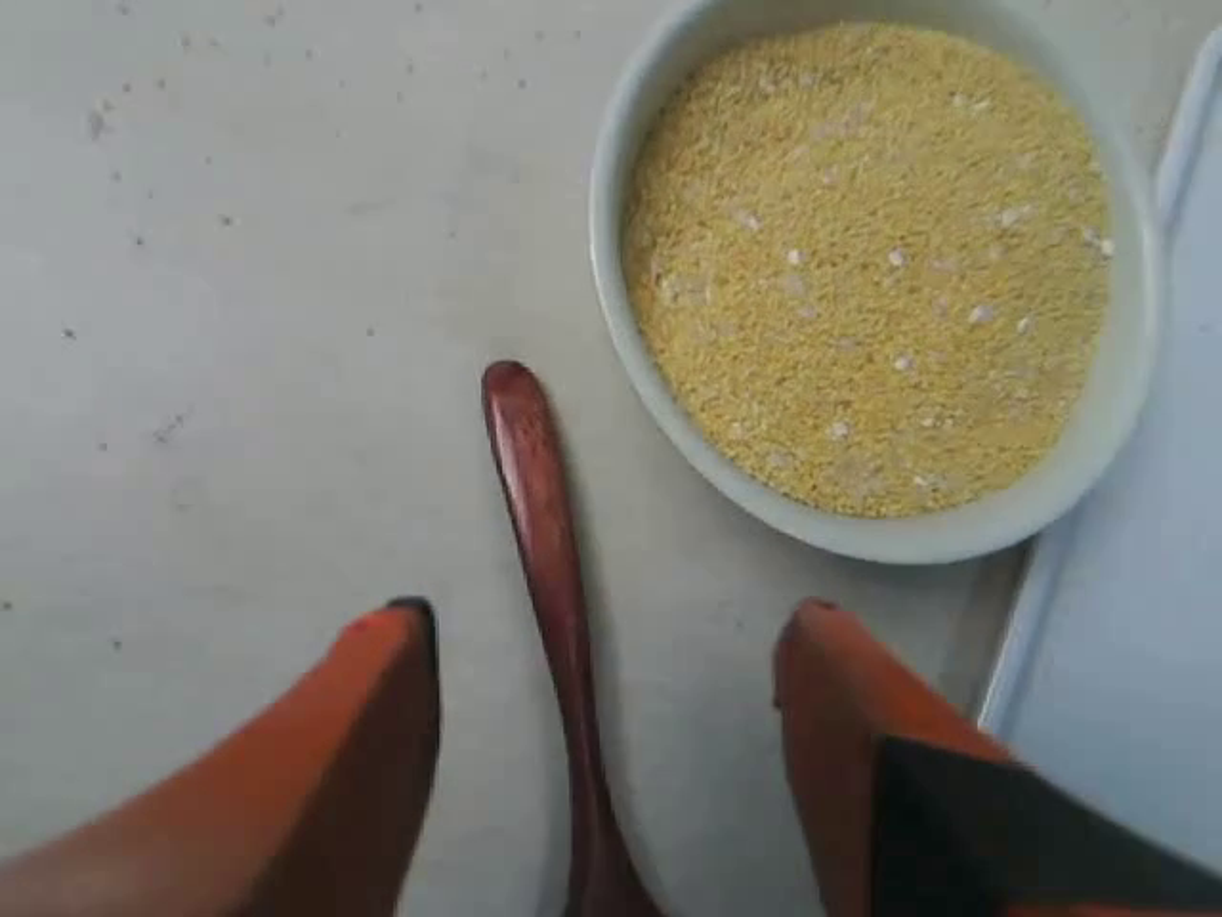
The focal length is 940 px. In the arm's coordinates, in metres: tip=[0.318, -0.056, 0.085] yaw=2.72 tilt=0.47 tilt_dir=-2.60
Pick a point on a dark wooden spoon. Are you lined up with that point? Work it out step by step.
Dark wooden spoon: at (604, 883)
Going straight down, the gripper lands at: (498, 568)
Error right in the picture ~ 0.021 m
Error up in the picture ~ -0.065 m
Picture right, in the arm's axes = (cos(yaw), sin(yaw)) = (cos(2.72), sin(2.72)) = (-0.912, 0.409)
Picture up, in the arm's axes = (-sin(yaw), cos(yaw)) = (-0.409, -0.912)
Move = error right * picture right + error up * picture up = 0.021 * (-0.912, 0.409) + (-0.065) * (-0.409, -0.912) = (0.007, 0.068) m
Target = tip + move = (0.318, -0.056) + (0.007, 0.068) = (0.325, 0.012) m
Distance to move = sqrt(0.007**2 + 0.068**2) = 0.068 m
Lined up (within 0.02 m)? 0.068 >= 0.02, so no
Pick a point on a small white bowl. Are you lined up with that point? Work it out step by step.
Small white bowl: at (982, 526)
Going straight down, the gripper lands at: (498, 568)
Error right in the picture ~ 0.084 m
Error up in the picture ~ 0.013 m
Picture right, in the arm's axes = (cos(yaw), sin(yaw)) = (cos(2.72), sin(2.72)) = (-0.912, 0.409)
Picture up, in the arm's axes = (-sin(yaw), cos(yaw)) = (-0.409, -0.912)
Move = error right * picture right + error up * picture up = 0.084 * (-0.912, 0.409) + 0.013 * (-0.409, -0.912) = (-0.082, 0.022) m
Target = tip + move = (0.318, -0.056) + (-0.082, 0.022) = (0.236, -0.034) m
Distance to move = sqrt((-0.082)**2 + 0.022**2) = 0.085 m
Lined up (within 0.02 m)? 0.085 >= 0.02, so no
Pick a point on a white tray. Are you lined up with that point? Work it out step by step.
White tray: at (1104, 692)
Going straight down, the gripper lands at: (498, 568)
Error right in the picture ~ 0.156 m
Error up in the picture ~ -0.034 m
Picture right, in the arm's axes = (cos(yaw), sin(yaw)) = (cos(2.72), sin(2.72)) = (-0.912, 0.409)
Picture up, in the arm's axes = (-sin(yaw), cos(yaw)) = (-0.409, -0.912)
Move = error right * picture right + error up * picture up = 0.156 * (-0.912, 0.409) + (-0.034) * (-0.409, -0.912) = (-0.128, 0.095) m
Target = tip + move = (0.318, -0.056) + (-0.128, 0.095) = (0.190, 0.039) m
Distance to move = sqrt((-0.128)**2 + 0.095**2) = 0.159 m
Lined up (within 0.02 m)? 0.159 >= 0.02, so no
